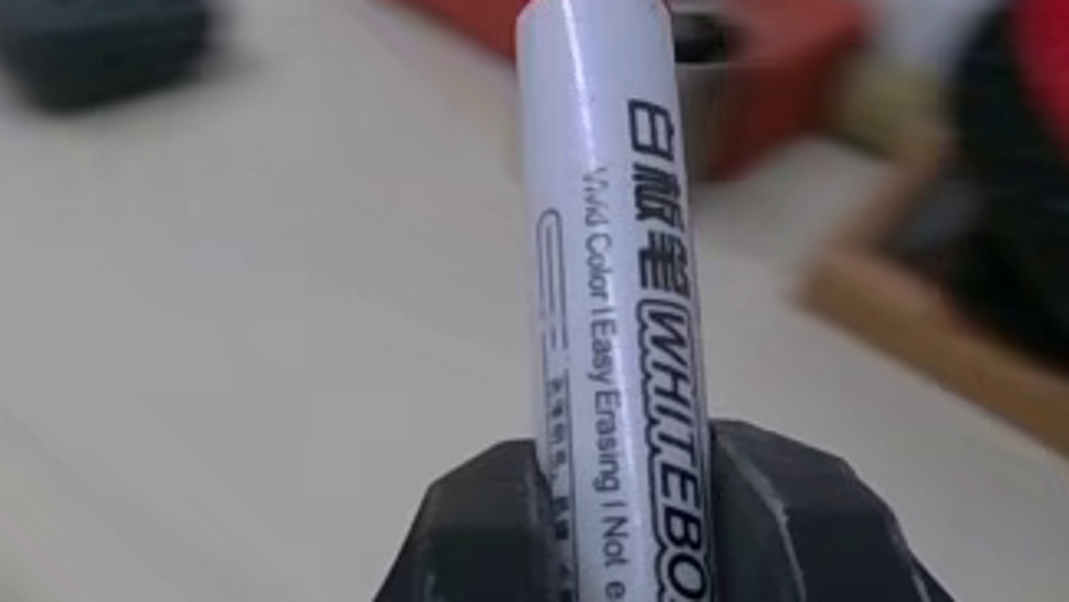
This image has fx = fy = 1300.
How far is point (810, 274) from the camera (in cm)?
45.3
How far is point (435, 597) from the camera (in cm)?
7.4
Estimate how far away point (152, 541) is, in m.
0.324
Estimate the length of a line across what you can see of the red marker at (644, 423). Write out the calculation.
Real size ≈ 1.2 cm
Opposite edges: (542, 430), (706, 419)
Size in the image = √((706 − 542)² + (430 − 419)²) = 164 px
